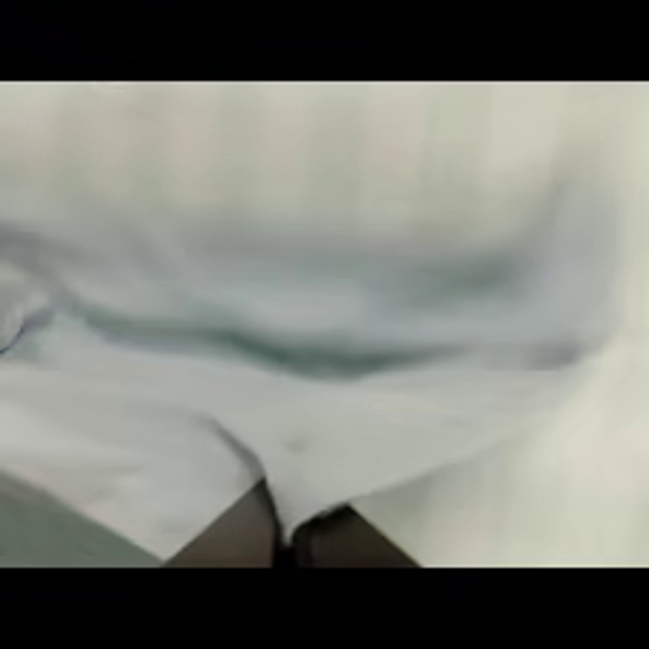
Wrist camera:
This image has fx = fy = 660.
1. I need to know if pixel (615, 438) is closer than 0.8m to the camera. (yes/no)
yes
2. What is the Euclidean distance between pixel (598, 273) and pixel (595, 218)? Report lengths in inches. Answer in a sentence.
Measured point to point, pixel (598, 273) and pixel (595, 218) are 1.2in apart.
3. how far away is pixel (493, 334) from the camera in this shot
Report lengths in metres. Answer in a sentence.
Pixel (493, 334) lies at roughly 0.390m from the camera.
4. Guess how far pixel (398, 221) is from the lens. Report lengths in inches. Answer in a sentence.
From where the picture was taken, pixel (398, 221) is about 15.5in away.
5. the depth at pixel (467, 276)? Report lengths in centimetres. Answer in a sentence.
The estimated depth of pixel (467, 276) from the camera is 39.0cm.
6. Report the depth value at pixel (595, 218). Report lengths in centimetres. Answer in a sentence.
The range from the camera to pixel (595, 218) is 37.2cm.
